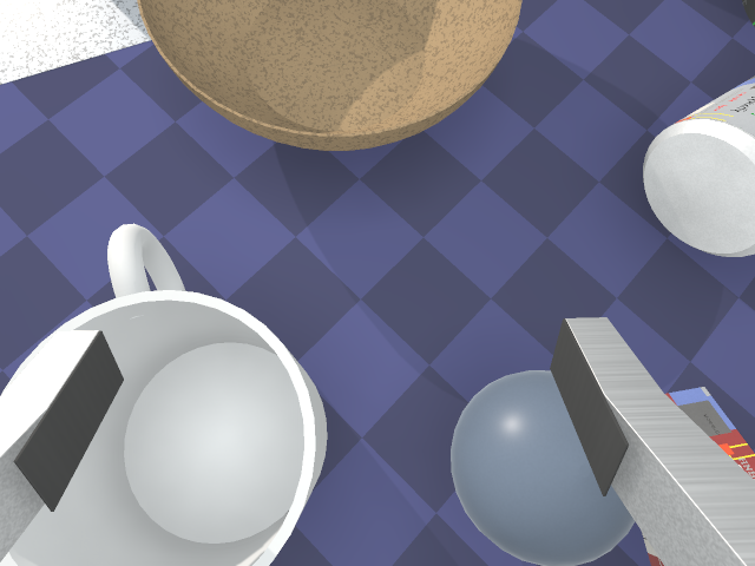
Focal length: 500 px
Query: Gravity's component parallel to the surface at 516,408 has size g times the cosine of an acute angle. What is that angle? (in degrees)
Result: 40
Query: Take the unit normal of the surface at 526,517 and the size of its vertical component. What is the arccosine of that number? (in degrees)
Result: 38
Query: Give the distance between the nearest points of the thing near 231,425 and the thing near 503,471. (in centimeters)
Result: 4.7
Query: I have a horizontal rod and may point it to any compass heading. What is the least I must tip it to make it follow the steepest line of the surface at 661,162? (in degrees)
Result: 90
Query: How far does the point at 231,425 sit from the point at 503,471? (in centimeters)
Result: 11.2
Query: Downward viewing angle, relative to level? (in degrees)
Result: 74
